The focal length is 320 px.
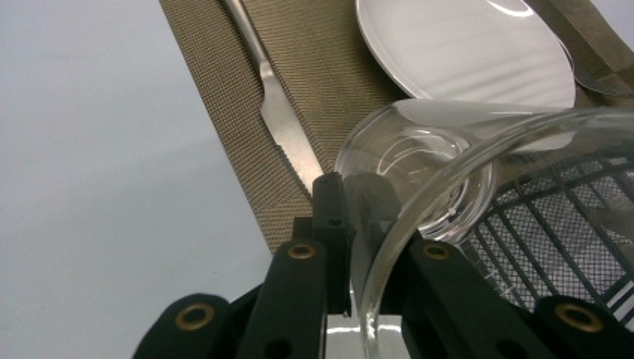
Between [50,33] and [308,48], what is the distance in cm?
15.7

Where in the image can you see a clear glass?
(419, 175)

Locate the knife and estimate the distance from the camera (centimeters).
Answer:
(280, 112), 20.3 centimeters

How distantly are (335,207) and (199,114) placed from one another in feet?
0.434

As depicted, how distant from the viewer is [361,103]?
226 mm

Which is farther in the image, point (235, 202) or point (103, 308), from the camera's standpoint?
point (235, 202)

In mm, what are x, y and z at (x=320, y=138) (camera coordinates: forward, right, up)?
(206, 3, 26)

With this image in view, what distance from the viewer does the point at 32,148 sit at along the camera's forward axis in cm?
15.9

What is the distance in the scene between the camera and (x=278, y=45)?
0.228 m

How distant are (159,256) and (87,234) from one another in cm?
3.4

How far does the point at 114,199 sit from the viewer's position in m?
0.159

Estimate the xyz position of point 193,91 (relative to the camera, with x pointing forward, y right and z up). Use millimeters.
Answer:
(195, -74, 53)

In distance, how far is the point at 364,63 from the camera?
244 millimetres

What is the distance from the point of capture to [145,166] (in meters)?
0.170

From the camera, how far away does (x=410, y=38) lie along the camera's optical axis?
0.260 meters

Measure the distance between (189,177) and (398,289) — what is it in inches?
5.20

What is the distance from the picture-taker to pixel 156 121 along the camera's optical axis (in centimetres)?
18.1

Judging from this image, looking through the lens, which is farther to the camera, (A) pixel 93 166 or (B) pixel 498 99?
(B) pixel 498 99

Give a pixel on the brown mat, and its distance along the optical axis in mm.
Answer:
(244, 133), 192 mm

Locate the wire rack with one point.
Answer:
(568, 225)

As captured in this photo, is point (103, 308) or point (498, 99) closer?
point (103, 308)
